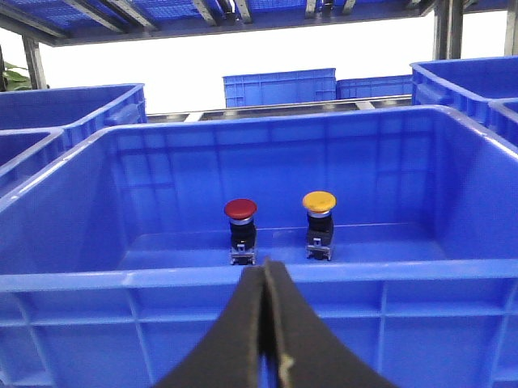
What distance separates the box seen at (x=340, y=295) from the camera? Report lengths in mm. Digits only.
212
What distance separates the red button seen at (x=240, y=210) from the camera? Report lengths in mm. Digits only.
447
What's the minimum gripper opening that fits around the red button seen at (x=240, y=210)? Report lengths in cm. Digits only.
3.7
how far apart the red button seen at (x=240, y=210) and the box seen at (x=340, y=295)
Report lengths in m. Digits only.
0.246
